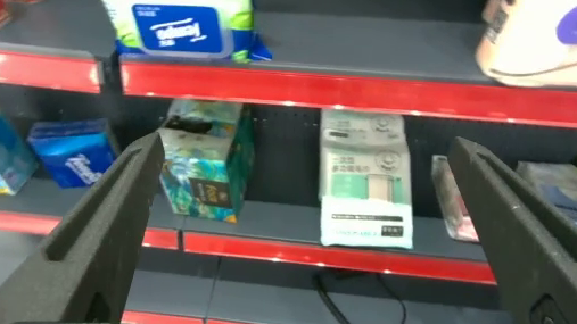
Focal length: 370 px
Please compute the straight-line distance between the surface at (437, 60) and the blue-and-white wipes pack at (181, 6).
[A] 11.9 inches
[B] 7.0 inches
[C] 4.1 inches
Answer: A
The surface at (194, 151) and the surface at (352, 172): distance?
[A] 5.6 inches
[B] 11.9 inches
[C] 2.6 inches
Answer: B
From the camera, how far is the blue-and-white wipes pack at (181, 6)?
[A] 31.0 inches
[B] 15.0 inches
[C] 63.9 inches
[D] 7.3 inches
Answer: B
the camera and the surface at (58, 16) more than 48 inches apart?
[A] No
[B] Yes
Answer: A
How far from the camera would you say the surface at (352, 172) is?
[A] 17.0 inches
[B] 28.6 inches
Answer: B
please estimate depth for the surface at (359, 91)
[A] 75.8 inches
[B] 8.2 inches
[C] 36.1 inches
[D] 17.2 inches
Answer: D
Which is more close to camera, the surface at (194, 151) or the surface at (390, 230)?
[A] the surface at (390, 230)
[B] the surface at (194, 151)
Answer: B
